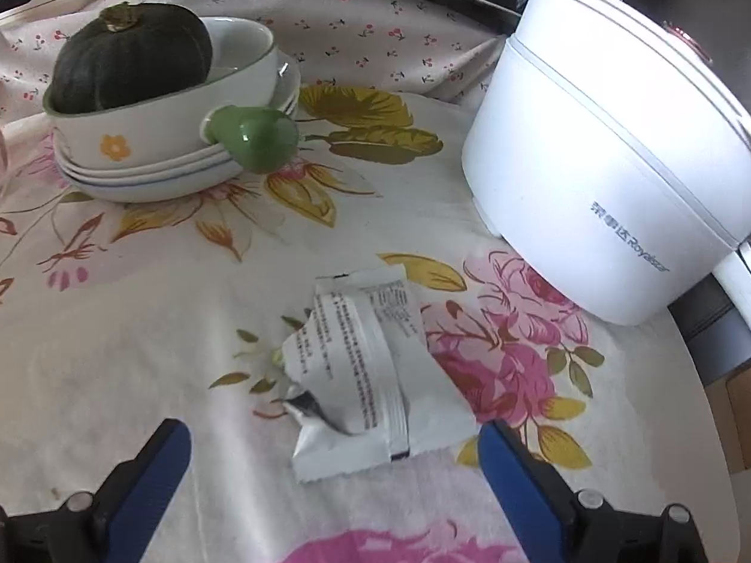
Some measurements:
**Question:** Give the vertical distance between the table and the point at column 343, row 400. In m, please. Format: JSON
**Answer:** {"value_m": 0.018}

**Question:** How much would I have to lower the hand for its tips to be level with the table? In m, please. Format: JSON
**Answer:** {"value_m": 0.026}

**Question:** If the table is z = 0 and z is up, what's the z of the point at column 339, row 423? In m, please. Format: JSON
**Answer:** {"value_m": 0.016}

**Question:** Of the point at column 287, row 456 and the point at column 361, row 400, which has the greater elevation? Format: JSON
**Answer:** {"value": "point at column 361, row 400"}

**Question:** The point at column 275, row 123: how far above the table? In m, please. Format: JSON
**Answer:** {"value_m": 0.071}

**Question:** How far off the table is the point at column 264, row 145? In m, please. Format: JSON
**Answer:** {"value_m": 0.064}

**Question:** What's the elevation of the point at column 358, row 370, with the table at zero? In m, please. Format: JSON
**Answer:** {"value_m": 0.020}

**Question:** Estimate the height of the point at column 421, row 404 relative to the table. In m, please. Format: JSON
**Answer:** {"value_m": 0.024}

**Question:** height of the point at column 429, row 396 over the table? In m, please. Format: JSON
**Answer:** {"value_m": 0.025}

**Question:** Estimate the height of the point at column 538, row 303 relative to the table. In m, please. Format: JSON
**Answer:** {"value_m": 0.000}

